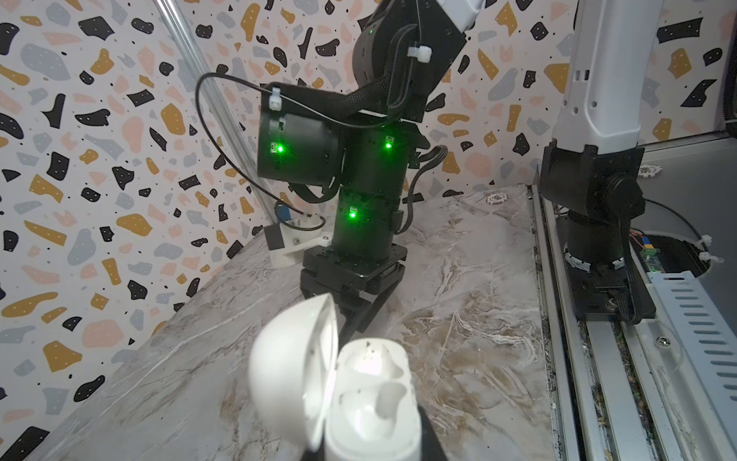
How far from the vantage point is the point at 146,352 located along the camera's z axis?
583 millimetres

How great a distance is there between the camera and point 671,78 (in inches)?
21.45

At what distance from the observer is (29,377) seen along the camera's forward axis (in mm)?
488

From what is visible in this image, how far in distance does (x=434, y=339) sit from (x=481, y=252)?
6.94 inches

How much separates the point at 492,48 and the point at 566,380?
569 millimetres

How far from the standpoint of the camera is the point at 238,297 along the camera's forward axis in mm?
637

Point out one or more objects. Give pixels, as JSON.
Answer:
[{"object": "white charging case", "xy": [372, 420]}]

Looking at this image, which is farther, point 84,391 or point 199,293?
point 199,293

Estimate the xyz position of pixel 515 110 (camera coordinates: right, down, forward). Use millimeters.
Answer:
(303, -227, 656)

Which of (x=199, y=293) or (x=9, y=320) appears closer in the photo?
(x=9, y=320)

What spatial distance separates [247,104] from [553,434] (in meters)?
0.895

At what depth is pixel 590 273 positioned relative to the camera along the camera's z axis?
0.373m

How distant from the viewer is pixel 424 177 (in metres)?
0.786

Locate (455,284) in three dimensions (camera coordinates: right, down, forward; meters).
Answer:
(0.128, 0.076, 0.454)

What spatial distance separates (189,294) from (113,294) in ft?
0.495

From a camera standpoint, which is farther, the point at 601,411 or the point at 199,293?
the point at 199,293

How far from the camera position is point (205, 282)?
0.776 metres

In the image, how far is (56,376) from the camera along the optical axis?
0.514 metres
